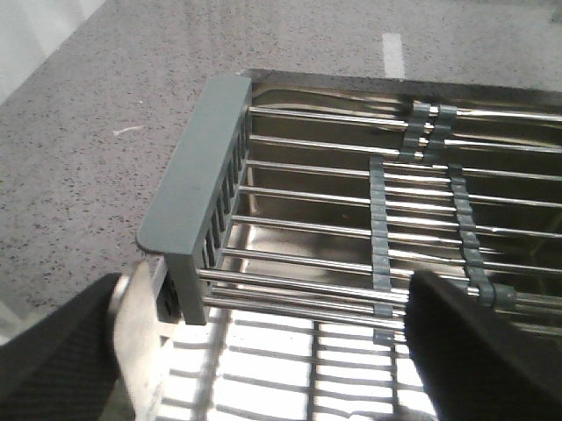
[request] Can you tell how far the point at [92, 18] is from the camera in cm? Leave out the unit.
[reply] 44.7
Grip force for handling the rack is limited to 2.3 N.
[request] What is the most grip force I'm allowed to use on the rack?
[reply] 2.3 N
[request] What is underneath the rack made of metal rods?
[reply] A metal sink
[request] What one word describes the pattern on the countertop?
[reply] Speckled
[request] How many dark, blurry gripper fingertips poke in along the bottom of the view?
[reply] There are two dark gripper fingertips.
[request] For the point at [306, 38] and the speckled counter near [87, 132], whose distance to the camera is larger?
[reply] point at [306, 38]
[request] What is the distance between the camera and the point at [111, 337] in cm? Leave out the unit.
[reply] 10.2
